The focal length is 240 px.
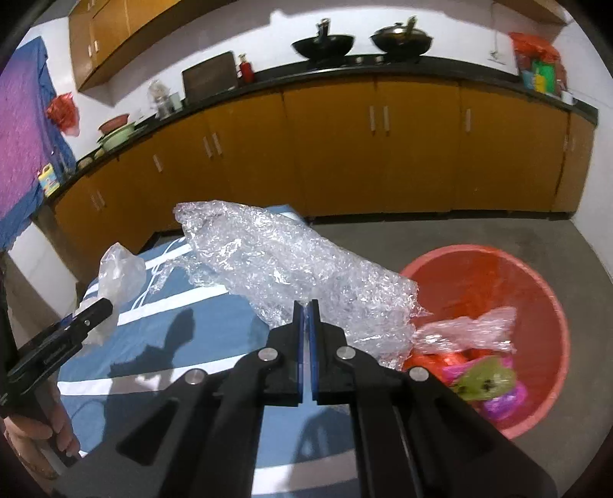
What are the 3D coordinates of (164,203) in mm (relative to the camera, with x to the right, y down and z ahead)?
(-879, -293, 1263)

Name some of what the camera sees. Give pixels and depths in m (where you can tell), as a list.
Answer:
- white wall [268, 33]
- red bin [536, 305]
- floor [479, 234]: 0.951 m

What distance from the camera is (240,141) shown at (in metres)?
0.965

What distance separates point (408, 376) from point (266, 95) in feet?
3.385

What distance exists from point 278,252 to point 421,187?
105.6 centimetres

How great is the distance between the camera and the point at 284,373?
73 millimetres

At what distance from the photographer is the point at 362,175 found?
1006 mm

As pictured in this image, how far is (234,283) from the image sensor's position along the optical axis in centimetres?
14.2

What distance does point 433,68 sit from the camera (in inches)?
23.91

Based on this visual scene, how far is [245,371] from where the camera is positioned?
0.069 m

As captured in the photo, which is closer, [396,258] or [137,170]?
[396,258]

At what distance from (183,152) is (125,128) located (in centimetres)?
94.8

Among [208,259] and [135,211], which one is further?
[135,211]

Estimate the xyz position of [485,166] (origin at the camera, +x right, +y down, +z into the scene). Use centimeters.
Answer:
(85.8, -40.0, 82.1)

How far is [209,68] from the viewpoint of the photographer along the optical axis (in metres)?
1.113

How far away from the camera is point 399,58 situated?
2.573 feet

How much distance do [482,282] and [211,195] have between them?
4.078ft

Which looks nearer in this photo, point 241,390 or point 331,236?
point 241,390
